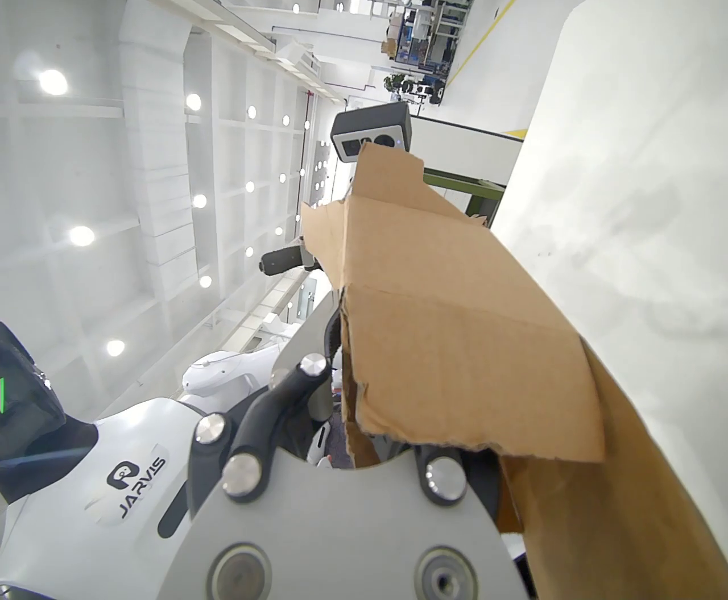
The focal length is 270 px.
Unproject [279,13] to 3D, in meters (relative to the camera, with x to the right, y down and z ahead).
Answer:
(-1.346, -5.051, 4.742)

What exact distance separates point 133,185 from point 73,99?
121.0cm

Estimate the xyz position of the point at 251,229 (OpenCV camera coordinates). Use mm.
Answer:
(-2333, -1279, 6235)

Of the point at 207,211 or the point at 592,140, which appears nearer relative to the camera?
the point at 592,140

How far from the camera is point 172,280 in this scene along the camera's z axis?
4.55 metres

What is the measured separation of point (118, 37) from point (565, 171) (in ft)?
17.12

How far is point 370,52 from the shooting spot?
4991 mm

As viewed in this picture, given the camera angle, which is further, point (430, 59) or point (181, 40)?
point (430, 59)

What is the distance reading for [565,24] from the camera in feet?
1.22

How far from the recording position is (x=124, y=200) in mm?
3804

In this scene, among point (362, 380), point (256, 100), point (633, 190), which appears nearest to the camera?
point (362, 380)

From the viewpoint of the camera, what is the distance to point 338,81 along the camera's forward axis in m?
6.32

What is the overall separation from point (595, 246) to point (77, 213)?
4.92 meters

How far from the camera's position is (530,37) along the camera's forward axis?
1.80 meters

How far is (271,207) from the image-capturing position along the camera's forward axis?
6681mm

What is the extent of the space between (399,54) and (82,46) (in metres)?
4.74

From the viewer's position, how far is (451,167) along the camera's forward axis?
4.987 feet

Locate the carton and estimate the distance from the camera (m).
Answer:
(455, 319), 0.084 m
